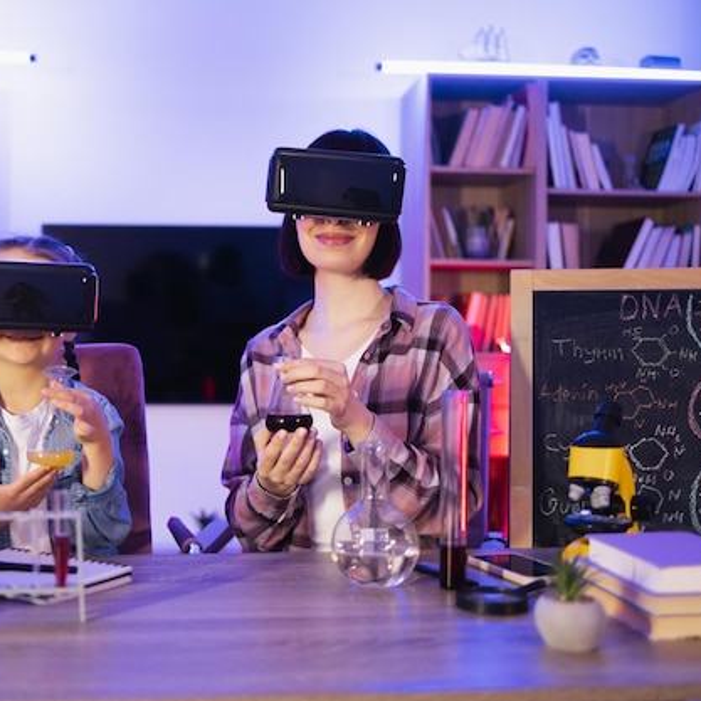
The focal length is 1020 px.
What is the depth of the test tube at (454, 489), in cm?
128.6
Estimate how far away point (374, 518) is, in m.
1.292
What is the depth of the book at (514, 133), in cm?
421.5
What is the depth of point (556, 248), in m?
4.242
